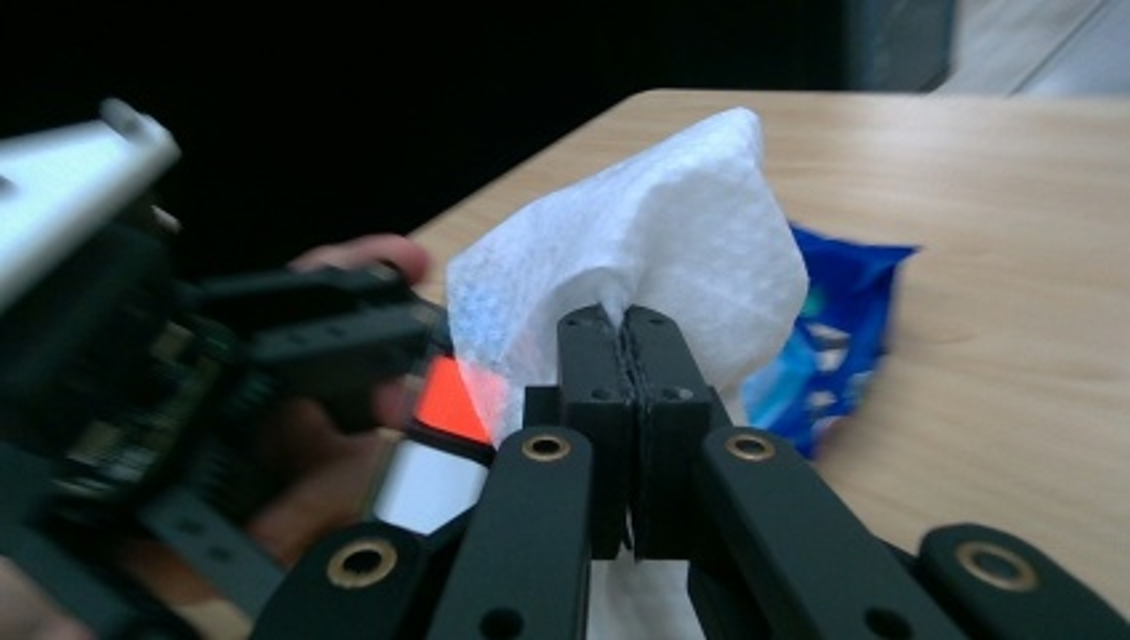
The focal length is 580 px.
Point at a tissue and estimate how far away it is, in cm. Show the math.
Pixel: (662, 236)
Edge pixels: (454, 338), (789, 232)
Apparent size = sqrt((789 - 454)**2 + (338 - 232)**2) = 351 px
Real size ~ 7.3 cm
Distance from the camera = focal length * real size / apparent size = 580 * 7.3 / 351 = 12.1 cm
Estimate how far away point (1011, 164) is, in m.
0.342
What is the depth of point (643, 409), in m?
0.078
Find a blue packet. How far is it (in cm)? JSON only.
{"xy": [803, 393], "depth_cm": 23.9}
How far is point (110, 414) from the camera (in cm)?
12.2
